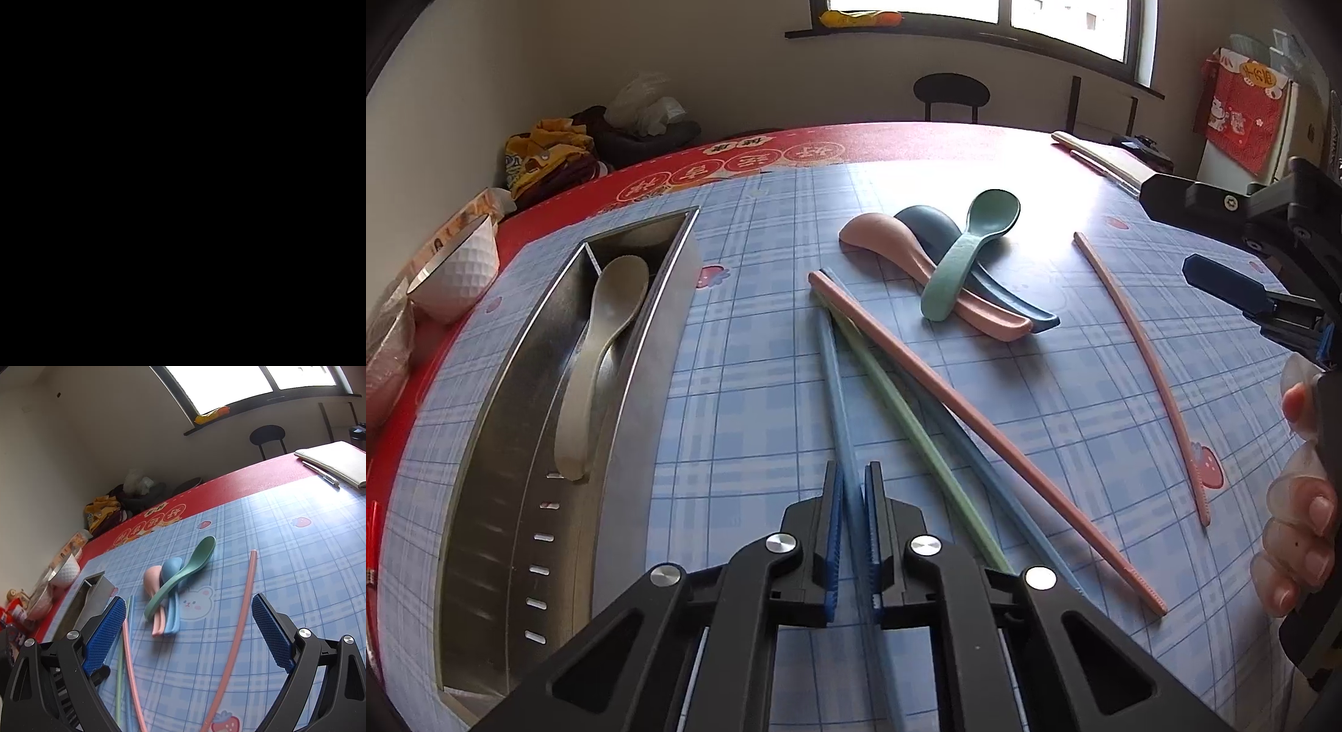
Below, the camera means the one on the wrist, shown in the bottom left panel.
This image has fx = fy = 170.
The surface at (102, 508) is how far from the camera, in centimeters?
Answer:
Approximately 105.4 centimeters.
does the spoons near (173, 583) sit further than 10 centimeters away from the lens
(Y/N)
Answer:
Y.
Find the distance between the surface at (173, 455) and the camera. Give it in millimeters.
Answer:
Approximately 1119 millimeters.
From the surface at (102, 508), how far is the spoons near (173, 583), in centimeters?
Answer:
Approximately 103.3 centimeters.
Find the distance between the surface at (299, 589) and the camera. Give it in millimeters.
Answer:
Approximately 139 millimeters.
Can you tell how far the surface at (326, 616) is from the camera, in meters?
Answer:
Approximately 0.103 meters.
